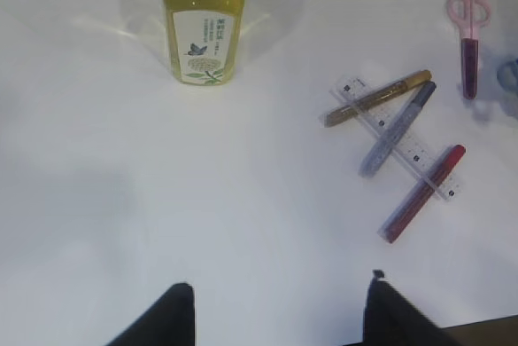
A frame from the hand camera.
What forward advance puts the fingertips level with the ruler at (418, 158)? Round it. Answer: ~33 cm
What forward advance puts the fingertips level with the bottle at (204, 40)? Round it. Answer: ~26 cm
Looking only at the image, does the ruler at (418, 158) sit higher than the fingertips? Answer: yes
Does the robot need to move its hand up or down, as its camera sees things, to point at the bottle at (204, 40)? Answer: up
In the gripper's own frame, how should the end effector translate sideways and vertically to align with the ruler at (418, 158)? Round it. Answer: right by 14 cm, down by 5 cm
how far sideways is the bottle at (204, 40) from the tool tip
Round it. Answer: left by 6 cm
